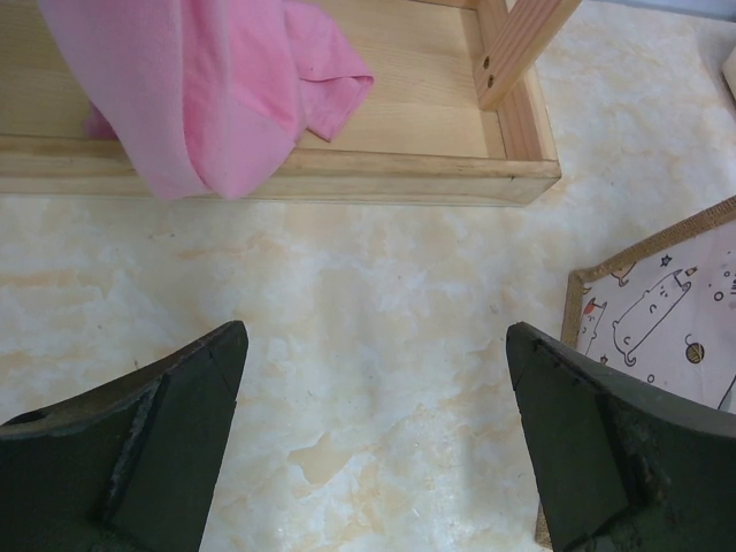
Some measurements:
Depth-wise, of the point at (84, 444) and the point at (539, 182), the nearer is the point at (84, 444).
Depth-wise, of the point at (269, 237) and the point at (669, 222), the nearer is the point at (269, 237).
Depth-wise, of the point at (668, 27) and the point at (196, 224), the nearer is the point at (196, 224).
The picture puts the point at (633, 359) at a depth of 11.2 inches.
